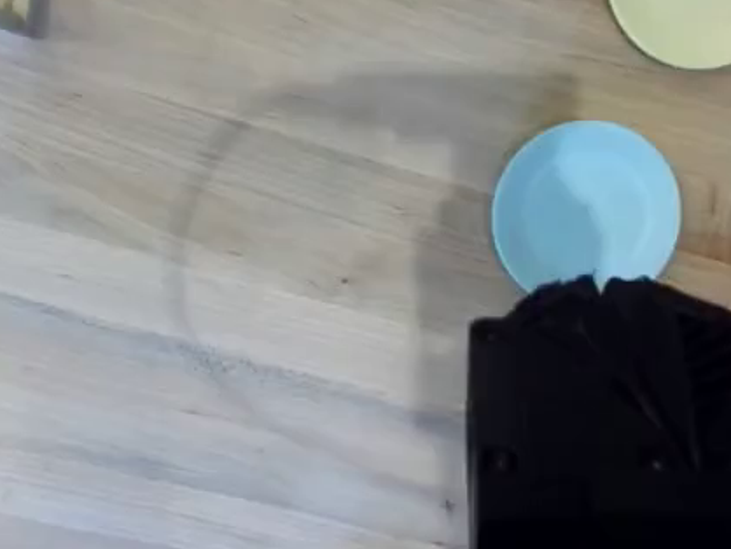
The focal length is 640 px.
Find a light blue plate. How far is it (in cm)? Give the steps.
Pixel: (588, 203)
Endpoints: (490, 211), (680, 193)
Size in the image = sqrt((680 - 490)^2 + (211 - 193)^2) = 191 px
True size ≈ 11.6 cm
Depth = focal length * true size / size in the image = 640 * 11.6 / 191 = 38.9 cm
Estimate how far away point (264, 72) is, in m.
0.38
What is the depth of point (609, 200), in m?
0.39
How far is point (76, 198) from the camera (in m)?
0.38
